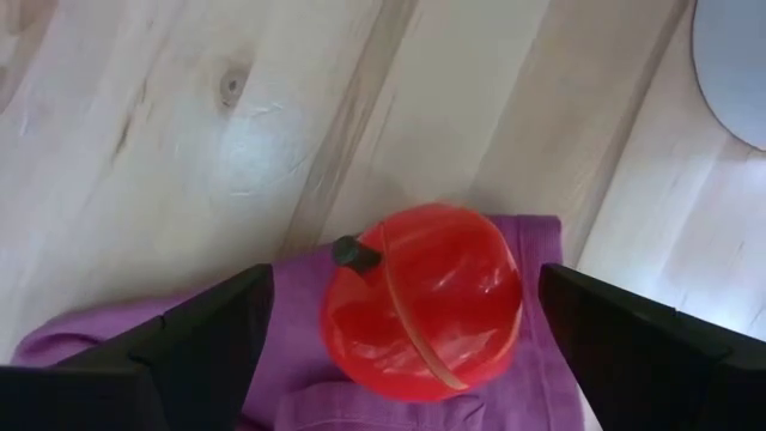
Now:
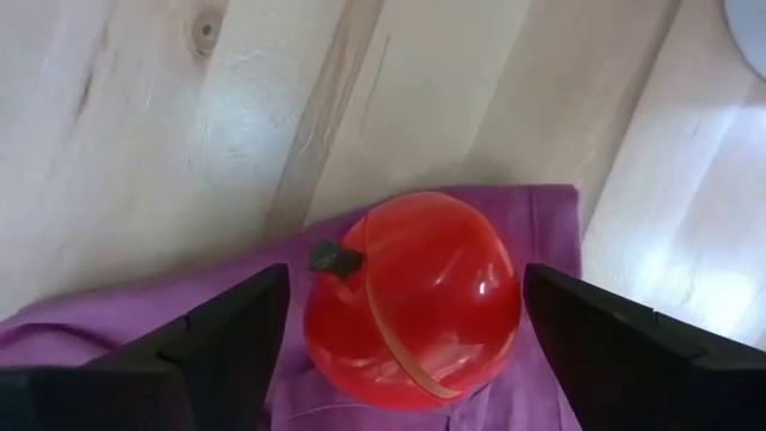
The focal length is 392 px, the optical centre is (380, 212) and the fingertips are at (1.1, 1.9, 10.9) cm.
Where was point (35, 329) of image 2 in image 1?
[61, 339]
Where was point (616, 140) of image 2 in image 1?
[604, 184]
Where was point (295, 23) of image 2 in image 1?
[310, 81]
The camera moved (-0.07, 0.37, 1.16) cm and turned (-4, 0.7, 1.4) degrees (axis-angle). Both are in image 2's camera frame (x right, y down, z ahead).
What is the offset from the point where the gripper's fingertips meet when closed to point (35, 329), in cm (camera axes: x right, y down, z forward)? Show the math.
In image 1: (61, 339)
Lens distortion: small
Without the rotation = (61, 339) rotated by (4, -0.7, -1.4) degrees = (63, 318)
Disparity in x = 63 - 35 = 28 px
Pixels from centre = 63 - 380 = -317 px
Depth = (focal length · move right - pixels from centre · move ahead) / disparity = (392 · (-0.07) - (-317) · 1.16) / 28 = (-27.44 - (-367.72)) / 28 = 340.28 / 28 = 12.2 cm
Right of the camera ≈ -10.9 cm
Down from the camera ≈ 3.7 cm
Offset = (right, down, depth) - fingertips = (-10.9, 3.7, 12.2) - (1.1, 1.9, 10.9) = (-12.0, 1.8, 1.3) cm
Is that point where the fingertips would close? no
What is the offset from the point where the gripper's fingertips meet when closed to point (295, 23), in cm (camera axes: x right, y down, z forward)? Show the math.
In image 1: (310, 81)
Lens distortion: small
Without the rotation = (310, 81) rotated by (4, -0.7, -1.4) degrees = (300, 51)
Disparity in y = 51 - 23 = 28 px
Pixels from centre = 51 - 212 = -161 px
Depth = (focal length · move down - pixels from centre · move ahead) / disparity = (392 · 0.37 - (-161) · 1.16) / 28 = (145.04 - (-186.76)) / 28 = 331.8 / 28 = 11.8 cm
Right of the camera = (x - centre x) · depth / focal length = (295 - 380) · 11.8 / 392 = -2.6 cm
Down from the camera = (y - centre y) · depth / focal length = (23 - 212) · 11.8 / 392 = -5.7 cm
Offset = (right, down, depth) - fingertips = (-2.6, -5.7, 11.8) - (1.1, 1.9, 10.9) = (-3.7, -7.6, 0.9) cm
Is that point where the fingertips would close? no
